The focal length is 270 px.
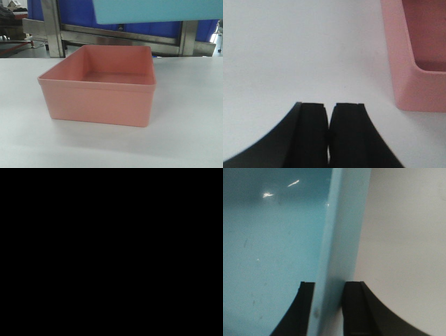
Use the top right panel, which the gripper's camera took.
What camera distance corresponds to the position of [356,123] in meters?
0.101

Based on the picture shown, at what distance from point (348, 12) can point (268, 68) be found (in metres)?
0.163

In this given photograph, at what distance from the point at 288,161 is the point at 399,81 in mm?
242

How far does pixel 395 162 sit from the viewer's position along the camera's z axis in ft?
0.264

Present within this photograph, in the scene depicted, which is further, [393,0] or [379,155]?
[393,0]

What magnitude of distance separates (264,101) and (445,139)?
220 millimetres

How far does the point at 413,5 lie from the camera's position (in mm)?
432

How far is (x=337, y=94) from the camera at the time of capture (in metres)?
0.341

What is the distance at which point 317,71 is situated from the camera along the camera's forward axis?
1.180 ft

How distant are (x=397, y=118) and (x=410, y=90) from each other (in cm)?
5.8

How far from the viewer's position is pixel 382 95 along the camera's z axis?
34.4 cm

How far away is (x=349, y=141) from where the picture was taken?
3.59 inches

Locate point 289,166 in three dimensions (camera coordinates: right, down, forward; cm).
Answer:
(-1.3, 2.3, 7.7)

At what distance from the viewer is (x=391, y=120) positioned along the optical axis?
329mm

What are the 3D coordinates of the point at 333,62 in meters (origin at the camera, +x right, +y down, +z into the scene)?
(-0.002, -0.029, 0.368)

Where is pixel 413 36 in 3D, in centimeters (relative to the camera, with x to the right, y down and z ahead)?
(11.9, -7.1, 39.9)

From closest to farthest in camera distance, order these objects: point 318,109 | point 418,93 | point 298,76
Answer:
point 318,109, point 418,93, point 298,76

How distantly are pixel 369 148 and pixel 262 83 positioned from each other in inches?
10.87

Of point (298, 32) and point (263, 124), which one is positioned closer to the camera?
point (263, 124)

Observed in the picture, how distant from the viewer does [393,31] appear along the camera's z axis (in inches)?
13.29

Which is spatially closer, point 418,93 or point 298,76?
point 418,93

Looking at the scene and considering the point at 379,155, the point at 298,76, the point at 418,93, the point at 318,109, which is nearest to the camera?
the point at 379,155

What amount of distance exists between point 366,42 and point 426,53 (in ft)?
0.284
